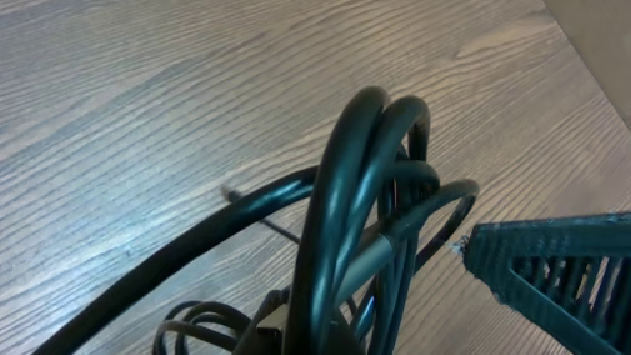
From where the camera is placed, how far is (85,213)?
33.0 cm

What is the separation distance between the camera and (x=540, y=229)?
0.463 feet

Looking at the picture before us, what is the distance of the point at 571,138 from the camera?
0.603 metres

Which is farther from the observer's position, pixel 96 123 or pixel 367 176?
pixel 96 123

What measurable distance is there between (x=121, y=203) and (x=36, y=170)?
0.070 metres

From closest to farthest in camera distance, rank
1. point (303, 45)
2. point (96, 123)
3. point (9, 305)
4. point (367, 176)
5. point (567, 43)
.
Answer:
point (367, 176) → point (9, 305) → point (96, 123) → point (303, 45) → point (567, 43)

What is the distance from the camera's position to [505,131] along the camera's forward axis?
551 millimetres

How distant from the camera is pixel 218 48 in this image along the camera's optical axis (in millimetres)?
417

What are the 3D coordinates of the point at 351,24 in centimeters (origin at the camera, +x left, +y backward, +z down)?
(-4.4, -49.7, -18.9)

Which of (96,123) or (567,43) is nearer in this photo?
(96,123)

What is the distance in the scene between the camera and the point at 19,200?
31.4 cm

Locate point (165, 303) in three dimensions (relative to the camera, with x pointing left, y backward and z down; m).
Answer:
(0.125, -0.336, 0.104)

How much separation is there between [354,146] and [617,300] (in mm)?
115

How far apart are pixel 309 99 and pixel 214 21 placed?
129mm

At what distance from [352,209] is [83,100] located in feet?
1.184

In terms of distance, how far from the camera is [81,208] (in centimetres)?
33.0

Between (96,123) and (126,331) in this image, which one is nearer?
(126,331)

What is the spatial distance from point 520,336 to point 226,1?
50.0cm

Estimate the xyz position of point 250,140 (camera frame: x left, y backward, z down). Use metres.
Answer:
(0.065, -0.404, -0.037)

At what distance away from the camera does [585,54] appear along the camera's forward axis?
2.176 feet

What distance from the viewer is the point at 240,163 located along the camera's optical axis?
0.394 metres

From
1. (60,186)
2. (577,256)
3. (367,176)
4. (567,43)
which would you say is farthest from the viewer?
(567,43)

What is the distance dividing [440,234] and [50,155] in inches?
15.08
